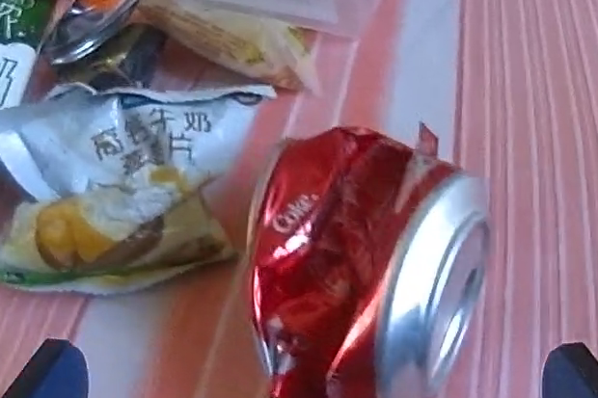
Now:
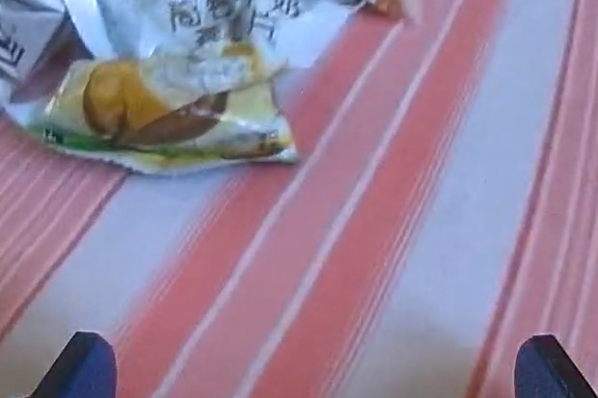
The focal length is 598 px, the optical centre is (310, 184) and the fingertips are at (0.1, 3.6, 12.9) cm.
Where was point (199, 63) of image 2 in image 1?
[132, 194]
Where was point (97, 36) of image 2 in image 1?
[34, 179]
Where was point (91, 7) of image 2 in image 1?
[21, 153]
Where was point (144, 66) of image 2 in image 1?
[83, 203]
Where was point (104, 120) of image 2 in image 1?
[59, 258]
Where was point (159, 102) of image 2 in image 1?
[105, 236]
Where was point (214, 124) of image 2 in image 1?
[157, 241]
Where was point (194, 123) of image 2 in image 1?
[139, 245]
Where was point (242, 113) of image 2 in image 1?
[179, 226]
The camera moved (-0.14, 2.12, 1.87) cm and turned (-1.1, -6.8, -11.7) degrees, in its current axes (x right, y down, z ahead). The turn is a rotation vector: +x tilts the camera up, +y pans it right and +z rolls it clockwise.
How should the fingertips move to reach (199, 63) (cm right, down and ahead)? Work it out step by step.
Match in image 1: (132, 194)
Lens distortion: small
With the camera's turn undone = (132, 194) rotated by (1.1, 6.8, 11.7) degrees = (209, 154)
Parallax in y = 154 - 63 = 91 px
Pixels from centre = 154 - 184 = -30 px
Depth = (focal length · move down - pixels from centre · move ahead) / parallax = (598 · 2.12 - (-30) · 1.87) / 91 = (1267.76 - (-56.1)) / 91 = 1323.86 / 91 = 14.5 cm
Right of the camera ≈ -2.8 cm
Down from the camera ≈ -3.1 cm
Offset = (right, down, depth) - fingertips = (-2.8, -3.1, 14.5) - (0.1, 3.6, 12.9) = (-2.9, -6.7, 1.6) cm
If I closed now, would that point be between the fingertips? no
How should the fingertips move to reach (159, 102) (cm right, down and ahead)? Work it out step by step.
Match in image 1: (105, 236)
Lens distortion: small
With the camera's turn undone = (105, 236) rotated by (1.1, 6.8, 11.7) degrees = (176, 189)
Parallax in y = 189 - 102 = 87 px
Pixels from centre = 189 - 184 = 5 px
Depth = (focal length · move down - pixels from centre · move ahead) / parallax = (598 · 2.12 - 5 · 1.87) / 87 = (1267.76 - 9.35) / 87 = 1258.41 / 87 = 14.5 cm
Right of the camera ≈ -3.8 cm
Down from the camera ≈ -2.1 cm
Offset = (right, down, depth) - fingertips = (-3.8, -2.1, 14.5) - (0.1, 3.6, 12.9) = (-3.9, -5.7, 1.6) cm
If I closed now, would that point be between the fingertips? no
